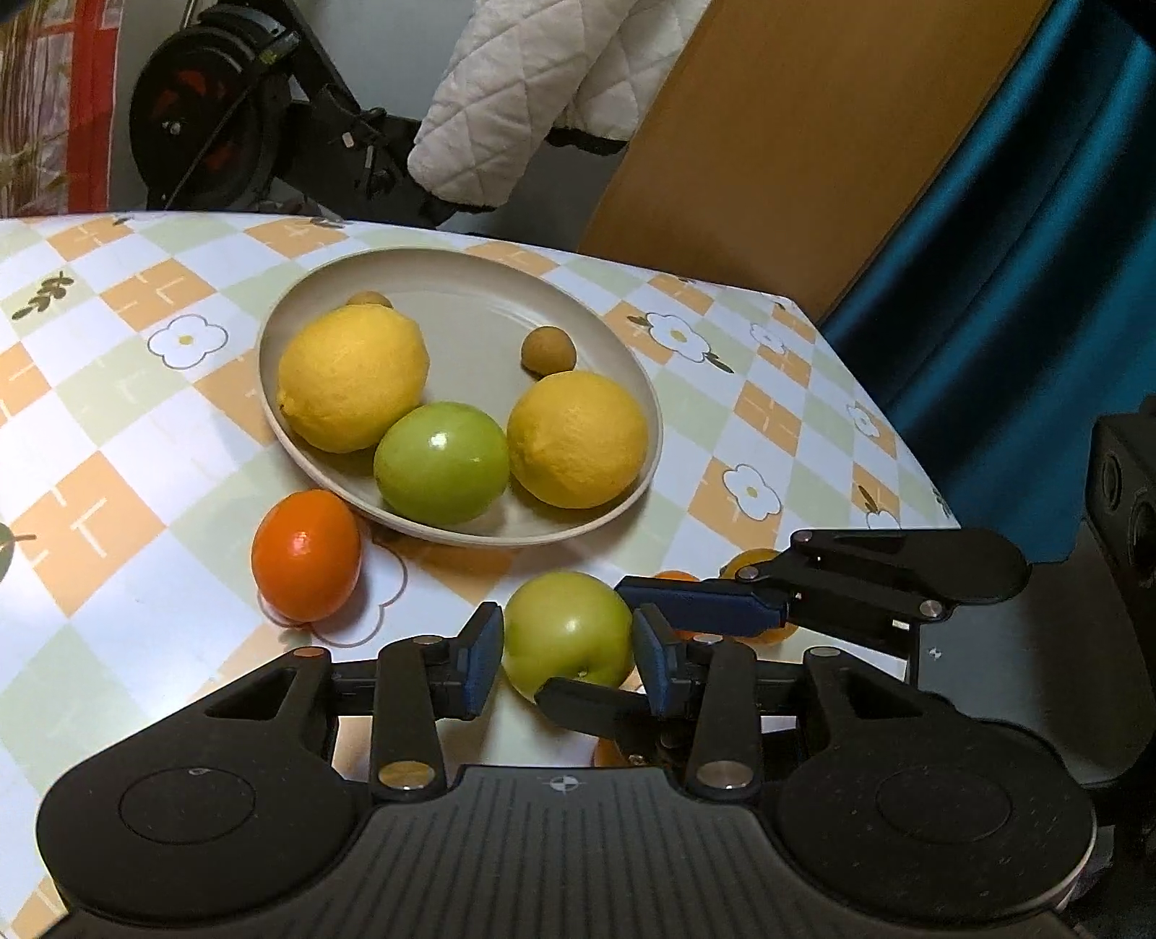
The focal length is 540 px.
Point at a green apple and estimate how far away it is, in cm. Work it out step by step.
Pixel: (443, 461)
Endpoints: (396, 510), (489, 417)
Size in the image = sqrt((489 - 396)^2 + (510 - 417)^2) = 132 px
Actual size ≈ 4.7 cm
Depth = focal length * actual size / size in the image = 540 * 4.7 / 132 = 19.2 cm
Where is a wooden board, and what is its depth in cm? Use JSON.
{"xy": [800, 125], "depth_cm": 43.8}
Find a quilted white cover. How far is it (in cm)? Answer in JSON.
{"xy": [532, 66], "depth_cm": 51.7}
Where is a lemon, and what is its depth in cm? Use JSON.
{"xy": [355, 370], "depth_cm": 17.6}
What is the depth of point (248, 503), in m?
0.183
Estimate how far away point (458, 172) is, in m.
0.623
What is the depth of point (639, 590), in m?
0.181
